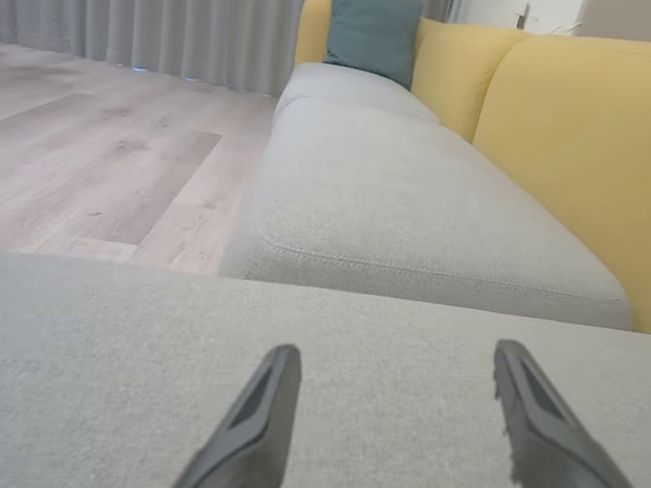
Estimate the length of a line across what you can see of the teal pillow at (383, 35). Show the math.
Physical size ≈ 43.1 cm
Edges: (331, 19), (413, 45)
Apparent size = √((413 − 331)² + (45 − 19)²) = 86 px
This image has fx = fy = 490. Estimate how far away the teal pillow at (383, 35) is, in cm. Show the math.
Distance from the camera = focal length × physical size ÷ apparent size = 490 × 43.1 ÷ 86 = 245.6 cm
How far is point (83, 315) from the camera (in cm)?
31.9
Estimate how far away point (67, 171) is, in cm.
146.8
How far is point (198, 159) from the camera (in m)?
1.848
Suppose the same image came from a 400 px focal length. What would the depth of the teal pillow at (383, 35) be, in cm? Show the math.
Distance from the camera = focal length × physical size ÷ apparent size = 400 × 43.1 ÷ 86 = 200.5 cm
